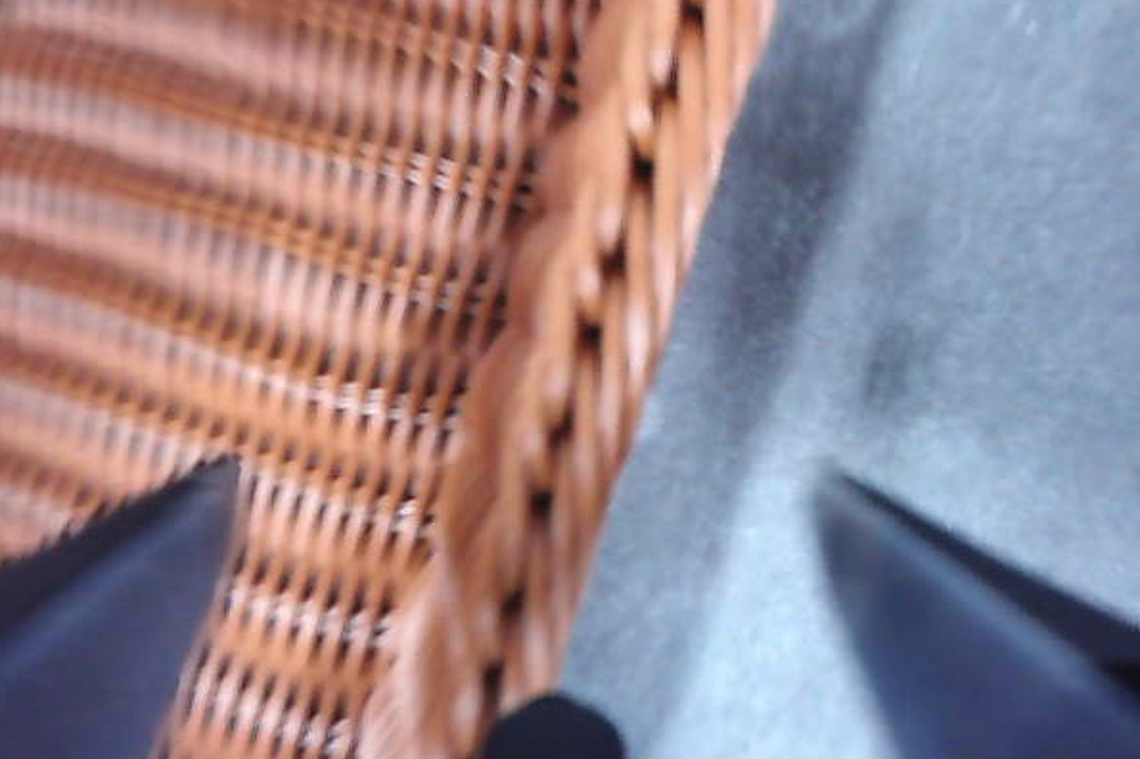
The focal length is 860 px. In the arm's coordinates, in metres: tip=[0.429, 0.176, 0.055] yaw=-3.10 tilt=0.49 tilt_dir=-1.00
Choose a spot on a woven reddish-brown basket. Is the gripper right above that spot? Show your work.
Woven reddish-brown basket: pixel (320, 156)
Going straight down, the gripper lands at: (541, 474)
Offset right in the image ~ -0.055 m
Offset up in the image ~ 0.058 m
Image right, in the arm's axes = (cos(yaw), sin(yaw)) = (cos(-3.10), sin(-3.10)) = (-0.999, -0.042)
Image up, in the arm's axes = (-sin(yaw), cos(yaw)) = (0.042, -0.999)
Move = offset right * image right + offset up * image up = -0.055 * (-0.999, -0.042) + 0.058 * (0.042, -0.999) = (0.057, -0.056) m
Target = tip + move = (0.429, 0.176) + (0.057, -0.056) = (0.486, 0.120) m
Distance to move = sqrt(0.057**2 + (-0.056)**2) = 0.080 m
Lined up (within 0.02 m)? 0.080 >= 0.02, so no
